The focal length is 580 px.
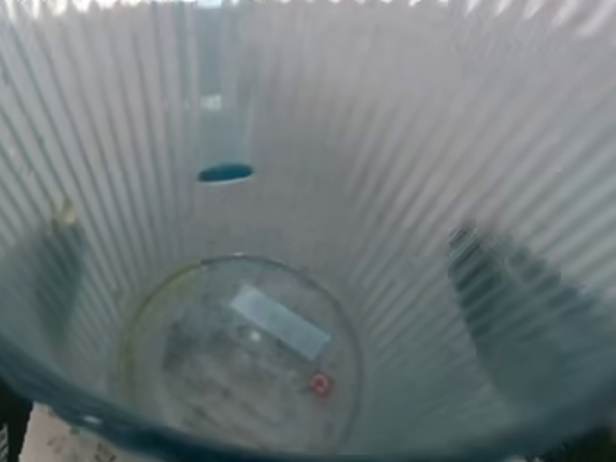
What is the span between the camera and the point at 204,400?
0.145 m

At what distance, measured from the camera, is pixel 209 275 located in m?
0.163

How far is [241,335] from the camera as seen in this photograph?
156 mm

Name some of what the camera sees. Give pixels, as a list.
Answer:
- cup (310, 211)

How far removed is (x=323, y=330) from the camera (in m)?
0.160

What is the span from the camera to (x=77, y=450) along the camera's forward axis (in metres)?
0.131

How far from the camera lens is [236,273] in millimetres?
165

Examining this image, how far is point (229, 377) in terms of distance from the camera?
0.489 feet

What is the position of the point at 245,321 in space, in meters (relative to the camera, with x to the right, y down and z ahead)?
(-0.018, 0.025, 0.158)

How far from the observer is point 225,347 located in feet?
0.503
